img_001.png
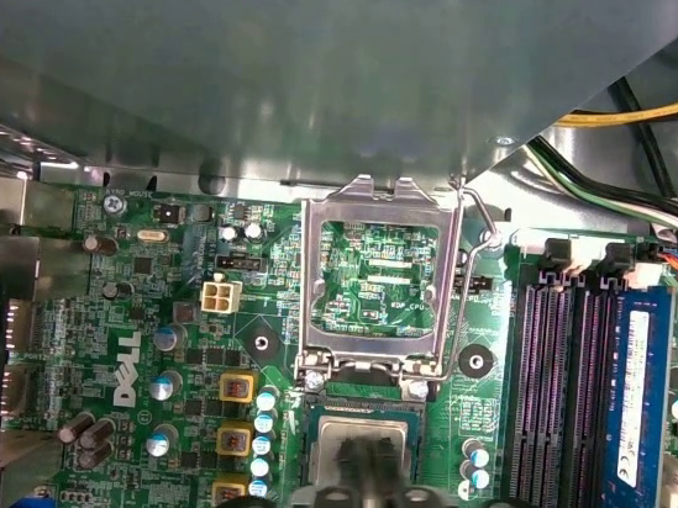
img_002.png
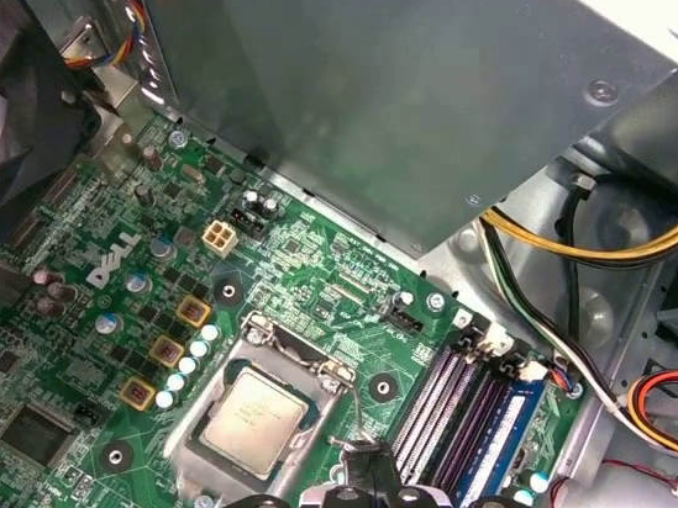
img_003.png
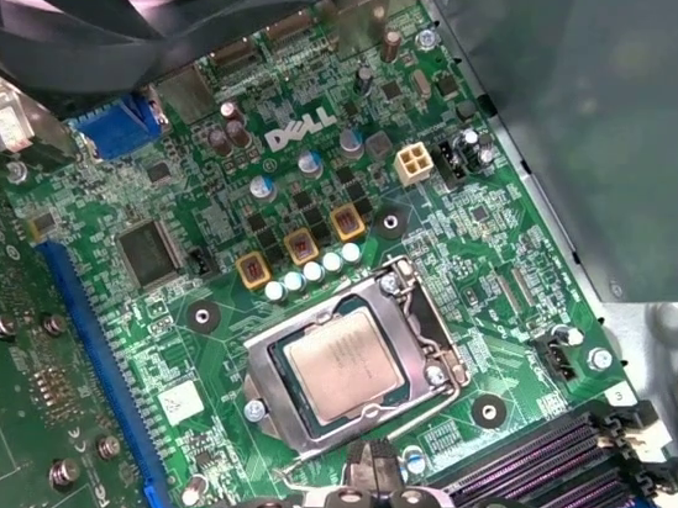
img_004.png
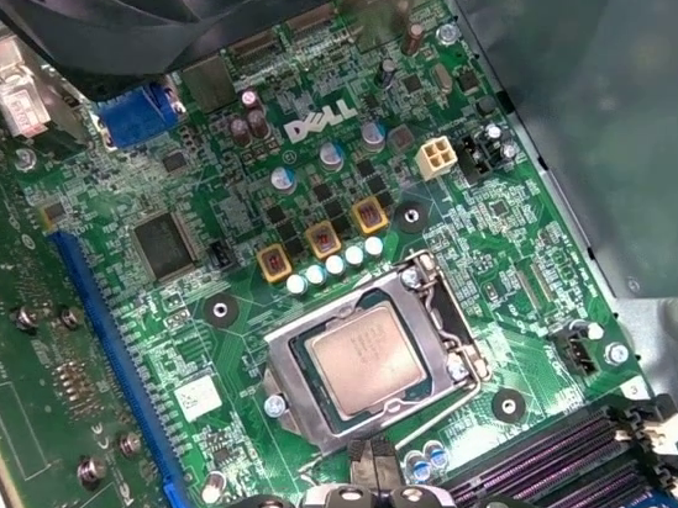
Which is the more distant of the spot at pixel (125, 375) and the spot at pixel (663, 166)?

spot at pixel (125, 375)

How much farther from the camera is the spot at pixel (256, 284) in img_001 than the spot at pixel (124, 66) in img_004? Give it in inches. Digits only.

2.1

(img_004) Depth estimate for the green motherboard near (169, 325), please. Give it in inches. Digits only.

6.7

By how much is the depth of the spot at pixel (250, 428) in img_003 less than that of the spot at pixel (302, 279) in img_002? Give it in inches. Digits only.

1.5

